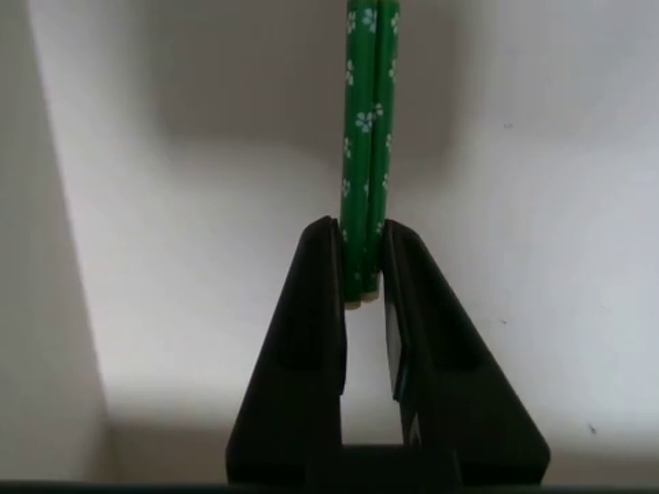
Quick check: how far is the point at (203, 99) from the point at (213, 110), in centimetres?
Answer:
0.5 cm
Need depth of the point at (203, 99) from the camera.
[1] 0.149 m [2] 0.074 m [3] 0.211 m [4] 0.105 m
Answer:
1
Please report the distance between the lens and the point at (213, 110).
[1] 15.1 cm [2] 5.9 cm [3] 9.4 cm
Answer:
1
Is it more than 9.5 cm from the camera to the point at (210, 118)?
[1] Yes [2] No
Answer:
1
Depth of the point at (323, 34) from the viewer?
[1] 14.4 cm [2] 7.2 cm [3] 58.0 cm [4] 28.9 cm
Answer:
1
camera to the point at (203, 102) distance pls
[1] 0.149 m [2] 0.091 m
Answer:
1
